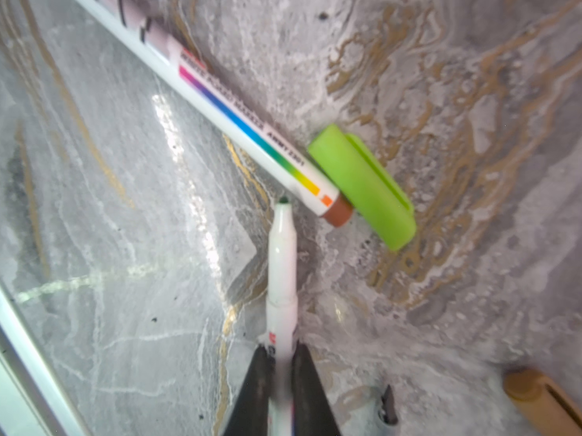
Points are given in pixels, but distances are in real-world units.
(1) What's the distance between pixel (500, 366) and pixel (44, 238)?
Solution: 18.5 centimeters.
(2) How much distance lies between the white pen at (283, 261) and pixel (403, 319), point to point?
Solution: 5.9 centimeters.
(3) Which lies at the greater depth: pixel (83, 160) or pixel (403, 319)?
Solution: Pixel (403, 319).
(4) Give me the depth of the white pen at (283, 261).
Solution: 8.0 centimeters.
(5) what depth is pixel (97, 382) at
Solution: 11.4 centimeters.
